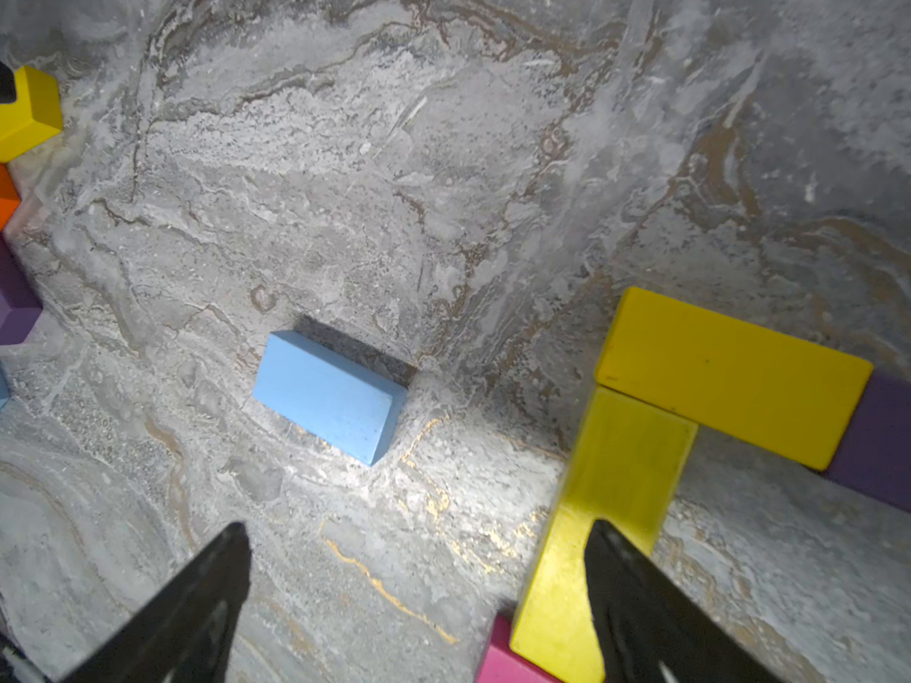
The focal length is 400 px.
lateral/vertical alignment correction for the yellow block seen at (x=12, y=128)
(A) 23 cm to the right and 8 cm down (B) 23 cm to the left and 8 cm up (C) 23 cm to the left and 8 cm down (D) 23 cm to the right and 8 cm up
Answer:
B
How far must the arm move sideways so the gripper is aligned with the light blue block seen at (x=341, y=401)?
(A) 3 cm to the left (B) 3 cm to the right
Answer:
A
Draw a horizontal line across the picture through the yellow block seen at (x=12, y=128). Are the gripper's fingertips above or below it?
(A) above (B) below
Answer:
B
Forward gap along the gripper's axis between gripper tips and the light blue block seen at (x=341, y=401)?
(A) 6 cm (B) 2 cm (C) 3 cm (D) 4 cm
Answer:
A
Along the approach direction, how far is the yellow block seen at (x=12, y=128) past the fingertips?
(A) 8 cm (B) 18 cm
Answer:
B
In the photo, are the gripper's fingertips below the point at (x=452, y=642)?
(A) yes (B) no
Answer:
B
